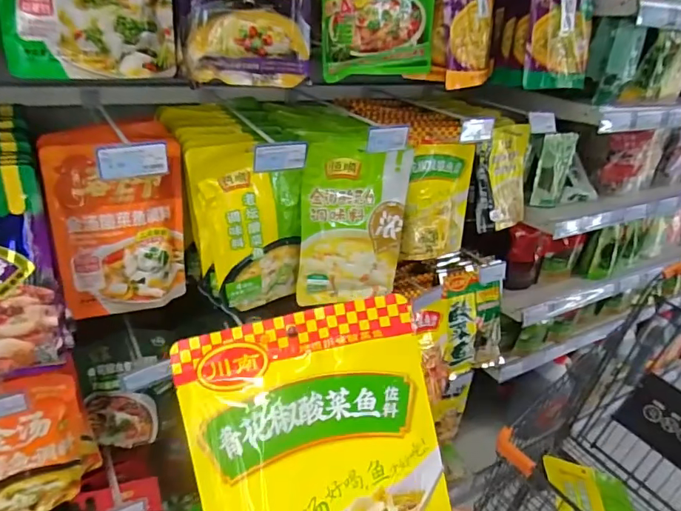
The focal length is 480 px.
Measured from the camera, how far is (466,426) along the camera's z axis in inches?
68.32

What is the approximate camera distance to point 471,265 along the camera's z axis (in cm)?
119.8

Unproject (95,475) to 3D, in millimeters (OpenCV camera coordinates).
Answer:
(-522, 468, 1026)

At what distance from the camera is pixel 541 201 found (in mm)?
1172

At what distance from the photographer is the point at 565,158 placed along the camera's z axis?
44.91 inches

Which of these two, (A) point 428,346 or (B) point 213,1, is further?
(A) point 428,346

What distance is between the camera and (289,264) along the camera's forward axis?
0.885m

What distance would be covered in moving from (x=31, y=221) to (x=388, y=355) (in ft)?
1.643

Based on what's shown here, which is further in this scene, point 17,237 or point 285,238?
point 285,238

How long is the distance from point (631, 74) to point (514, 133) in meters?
0.245

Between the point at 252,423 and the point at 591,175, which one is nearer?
the point at 252,423

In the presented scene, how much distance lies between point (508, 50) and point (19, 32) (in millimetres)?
772

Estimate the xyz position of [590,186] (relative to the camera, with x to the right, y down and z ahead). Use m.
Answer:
(0.656, -0.180, 1.264)

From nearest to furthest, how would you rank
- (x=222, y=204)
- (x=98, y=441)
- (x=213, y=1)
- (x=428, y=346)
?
(x=213, y=1)
(x=222, y=204)
(x=98, y=441)
(x=428, y=346)

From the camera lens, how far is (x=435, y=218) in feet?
3.348

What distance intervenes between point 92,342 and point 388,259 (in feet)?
1.851

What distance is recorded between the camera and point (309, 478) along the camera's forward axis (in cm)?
35.6

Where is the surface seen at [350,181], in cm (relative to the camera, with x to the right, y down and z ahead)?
(1.8, -13.3, 86.1)

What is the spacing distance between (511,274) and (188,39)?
1.021 metres

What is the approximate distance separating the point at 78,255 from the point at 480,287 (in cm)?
87.0

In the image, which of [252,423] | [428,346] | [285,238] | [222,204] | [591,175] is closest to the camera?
[252,423]

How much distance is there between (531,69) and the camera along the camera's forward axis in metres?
0.858

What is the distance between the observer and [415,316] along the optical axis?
3.608ft
